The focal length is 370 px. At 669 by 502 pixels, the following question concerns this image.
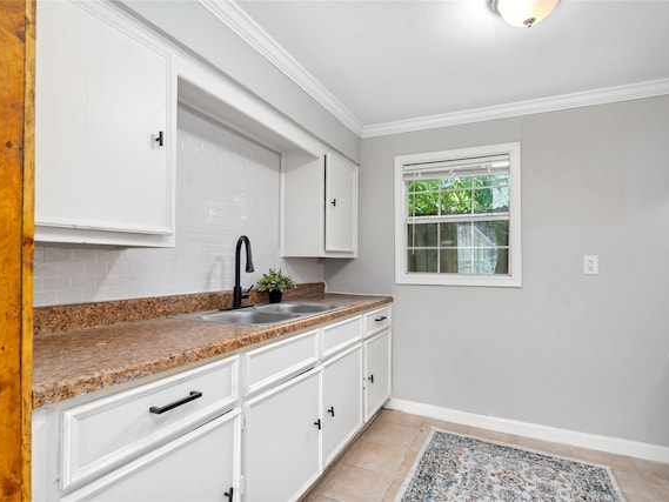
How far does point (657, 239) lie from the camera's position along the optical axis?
7.57ft

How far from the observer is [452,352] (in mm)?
2832

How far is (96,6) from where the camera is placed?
1.18 m

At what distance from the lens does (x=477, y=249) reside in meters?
2.83

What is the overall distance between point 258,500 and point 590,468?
1.96 metres

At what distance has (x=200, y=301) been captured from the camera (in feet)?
6.38

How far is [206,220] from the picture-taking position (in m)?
2.04

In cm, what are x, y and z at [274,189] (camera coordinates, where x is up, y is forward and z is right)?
(43, 265, -42)

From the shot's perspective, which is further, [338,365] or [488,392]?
[488,392]

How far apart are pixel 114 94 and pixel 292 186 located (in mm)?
1529

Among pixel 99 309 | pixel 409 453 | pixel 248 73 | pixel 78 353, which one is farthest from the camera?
pixel 409 453

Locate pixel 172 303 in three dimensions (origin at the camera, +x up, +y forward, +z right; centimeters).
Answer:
(-25, 179, -77)

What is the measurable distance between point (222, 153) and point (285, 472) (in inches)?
64.6

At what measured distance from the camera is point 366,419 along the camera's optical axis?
2480 mm

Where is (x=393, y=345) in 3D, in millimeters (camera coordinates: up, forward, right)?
(-764, 3027, 480)

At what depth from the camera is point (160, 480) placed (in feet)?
3.43

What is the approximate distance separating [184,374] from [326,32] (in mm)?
1681

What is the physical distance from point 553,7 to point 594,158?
1278 mm

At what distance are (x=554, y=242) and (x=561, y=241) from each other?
4 cm

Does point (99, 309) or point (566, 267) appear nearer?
point (99, 309)

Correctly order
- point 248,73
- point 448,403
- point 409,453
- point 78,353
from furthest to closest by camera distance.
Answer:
point 448,403, point 409,453, point 248,73, point 78,353

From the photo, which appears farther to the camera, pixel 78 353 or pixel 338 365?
pixel 338 365

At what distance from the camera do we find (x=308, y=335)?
1.77 m
